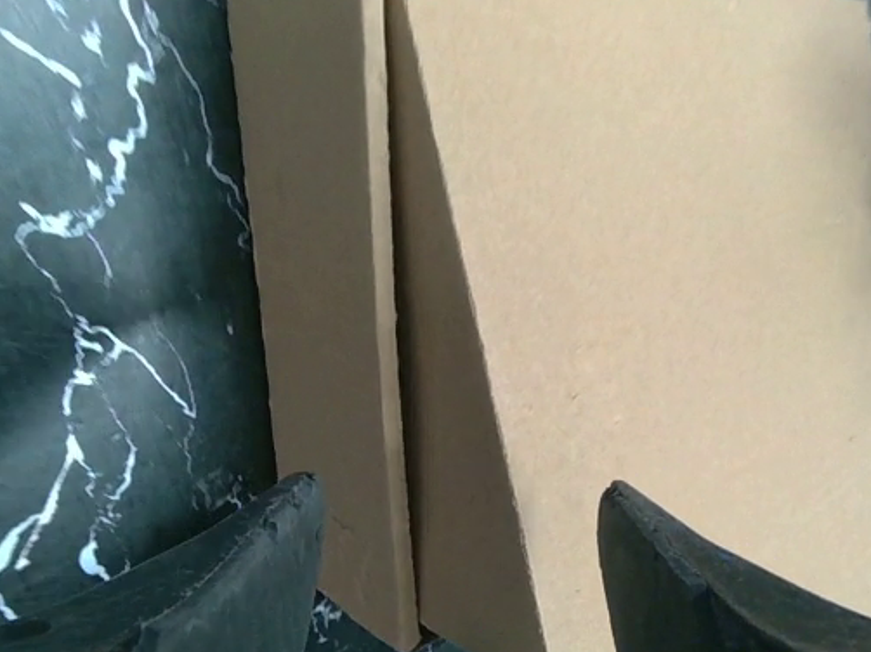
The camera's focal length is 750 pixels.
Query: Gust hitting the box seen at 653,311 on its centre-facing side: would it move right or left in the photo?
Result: Right.
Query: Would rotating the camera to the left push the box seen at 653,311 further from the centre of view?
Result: Yes.
